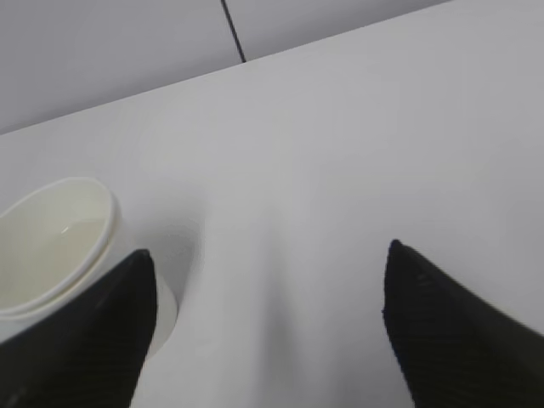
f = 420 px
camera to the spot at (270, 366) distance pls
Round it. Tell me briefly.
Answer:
Somewhere near 21 cm.
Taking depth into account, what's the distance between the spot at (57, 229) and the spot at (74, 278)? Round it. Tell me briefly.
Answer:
~6 cm
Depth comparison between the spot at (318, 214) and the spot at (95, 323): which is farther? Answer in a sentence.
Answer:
The spot at (318, 214) sits farther back.
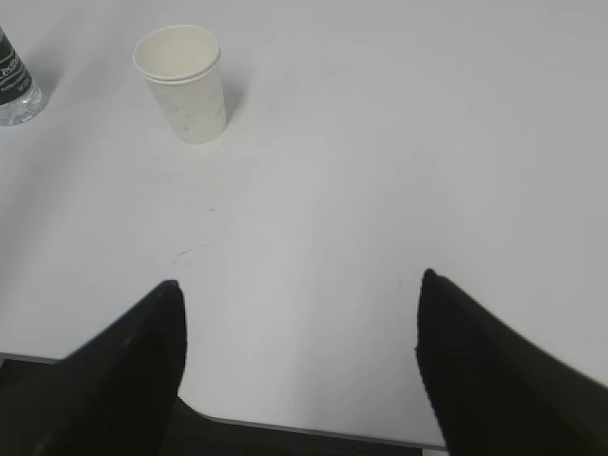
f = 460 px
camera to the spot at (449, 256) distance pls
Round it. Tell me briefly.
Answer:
Somewhere near 38 cm.
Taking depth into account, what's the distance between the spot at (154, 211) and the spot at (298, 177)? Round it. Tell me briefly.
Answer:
~13 cm
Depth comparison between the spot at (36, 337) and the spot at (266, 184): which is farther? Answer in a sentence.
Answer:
The spot at (266, 184) sits farther back.
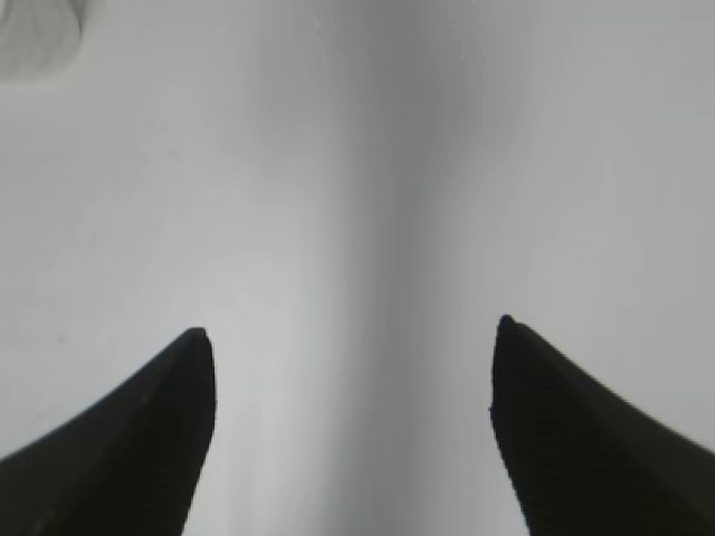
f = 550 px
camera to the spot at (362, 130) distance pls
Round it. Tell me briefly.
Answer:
Somewhere near 29 cm.
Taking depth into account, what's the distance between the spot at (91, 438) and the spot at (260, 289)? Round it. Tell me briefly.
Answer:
~22 cm
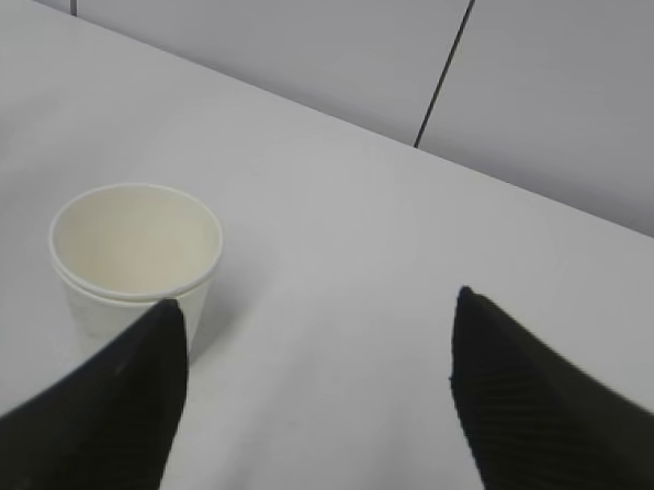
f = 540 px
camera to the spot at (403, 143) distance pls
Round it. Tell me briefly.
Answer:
Somewhere near 54 cm.
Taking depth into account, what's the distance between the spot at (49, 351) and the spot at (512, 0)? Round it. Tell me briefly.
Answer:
~42 cm
